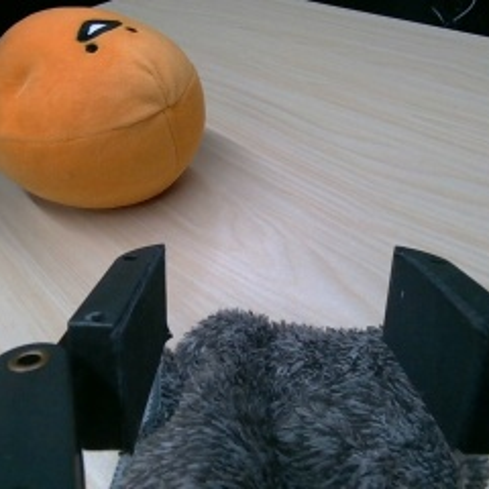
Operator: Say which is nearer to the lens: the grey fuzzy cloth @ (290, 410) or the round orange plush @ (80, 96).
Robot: the grey fuzzy cloth
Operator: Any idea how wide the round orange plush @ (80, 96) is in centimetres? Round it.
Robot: 12 cm
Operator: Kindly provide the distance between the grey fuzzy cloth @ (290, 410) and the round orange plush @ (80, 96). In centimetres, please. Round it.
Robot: 17 cm
